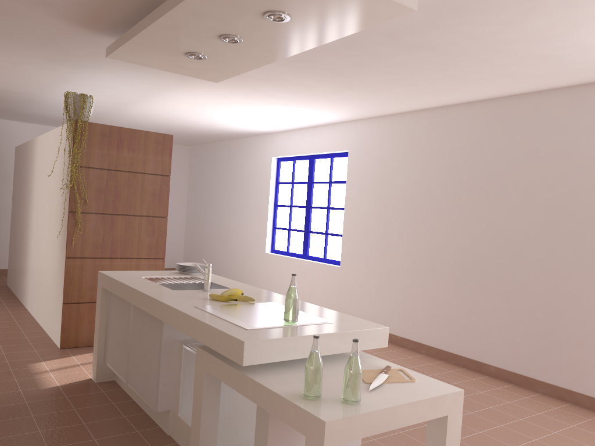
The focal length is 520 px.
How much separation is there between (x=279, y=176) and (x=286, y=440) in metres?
5.75

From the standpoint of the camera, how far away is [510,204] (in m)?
4.52

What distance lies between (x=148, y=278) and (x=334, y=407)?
220 centimetres

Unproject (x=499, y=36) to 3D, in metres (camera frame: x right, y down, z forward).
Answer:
(1.24, -1.15, 3.17)

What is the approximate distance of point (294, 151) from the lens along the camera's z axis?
7.22 metres

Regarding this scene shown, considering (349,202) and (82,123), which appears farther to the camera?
(349,202)

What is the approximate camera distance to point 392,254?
563cm

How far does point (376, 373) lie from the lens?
2258 mm

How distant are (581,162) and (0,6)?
4279mm

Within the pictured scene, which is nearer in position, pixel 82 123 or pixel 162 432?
pixel 162 432

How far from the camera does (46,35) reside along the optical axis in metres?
3.78

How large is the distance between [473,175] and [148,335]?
3.30 meters

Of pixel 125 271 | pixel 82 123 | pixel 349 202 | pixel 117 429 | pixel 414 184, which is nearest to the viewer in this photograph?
pixel 117 429

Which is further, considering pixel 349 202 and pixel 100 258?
pixel 349 202

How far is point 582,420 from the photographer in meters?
3.67

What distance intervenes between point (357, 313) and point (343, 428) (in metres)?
4.34

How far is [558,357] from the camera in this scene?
412 cm

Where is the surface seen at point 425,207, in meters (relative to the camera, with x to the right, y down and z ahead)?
(1.31, -0.16, 5.29)

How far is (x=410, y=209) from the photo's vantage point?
545cm

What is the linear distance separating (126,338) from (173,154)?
23.0 ft

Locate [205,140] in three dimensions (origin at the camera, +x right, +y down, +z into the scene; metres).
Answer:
(-1.61, -1.45, 9.02)

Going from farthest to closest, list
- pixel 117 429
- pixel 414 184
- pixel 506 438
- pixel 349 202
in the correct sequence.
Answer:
pixel 349 202 > pixel 414 184 > pixel 506 438 > pixel 117 429

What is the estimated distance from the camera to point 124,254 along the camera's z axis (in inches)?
188
